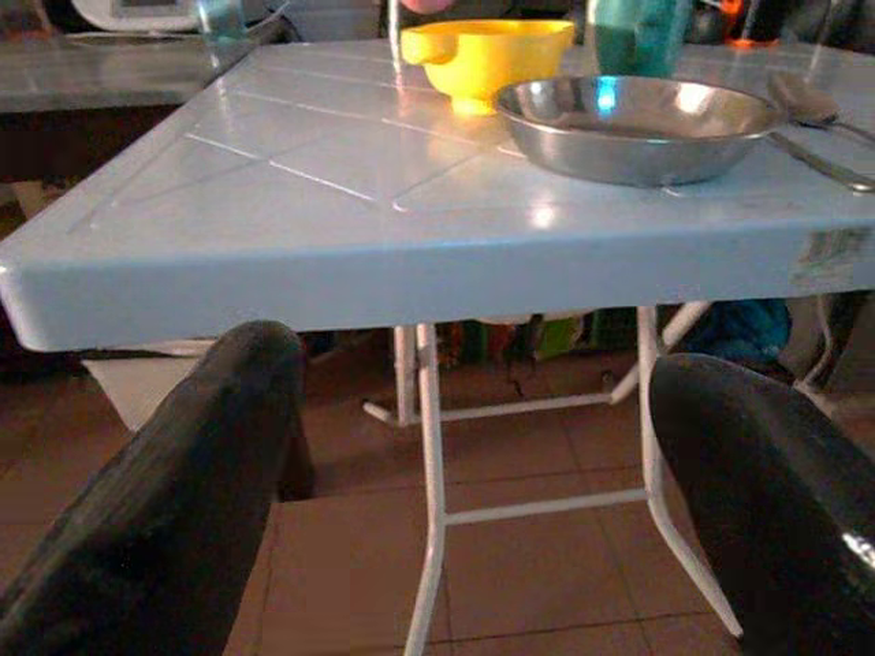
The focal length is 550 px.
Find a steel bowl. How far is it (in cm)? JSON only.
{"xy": [685, 119], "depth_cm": 35.9}
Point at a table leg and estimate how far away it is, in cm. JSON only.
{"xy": [648, 331], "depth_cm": 80.8}
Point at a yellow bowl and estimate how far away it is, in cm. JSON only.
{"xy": [472, 58], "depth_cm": 38.6}
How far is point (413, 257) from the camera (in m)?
0.24
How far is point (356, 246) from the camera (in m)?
0.23
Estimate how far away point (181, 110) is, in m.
0.47
